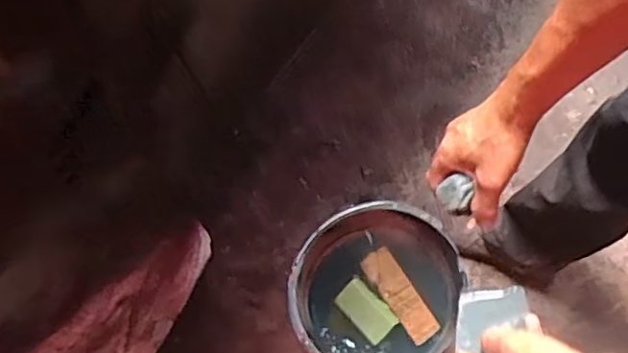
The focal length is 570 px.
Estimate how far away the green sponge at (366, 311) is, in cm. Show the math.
Edges: (343, 288), (388, 333)
True span: about 10.5 cm
Apparent span = sqrt((388 - 343)^2 + (333 - 288)^2) = 64 px
Distance = focal length * true span / apparent span = 570 * 10.5 / 64 = 93.5 cm
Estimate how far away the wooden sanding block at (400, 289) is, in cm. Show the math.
Edges: (370, 252), (429, 338)
True span: about 17.3 cm
Apparent span = sqrt((429 - 370)^2 + (338 - 252)^2) = 104 px
Distance = focal length * true span / apparent span = 570 * 17.3 / 104 = 94.8 cm
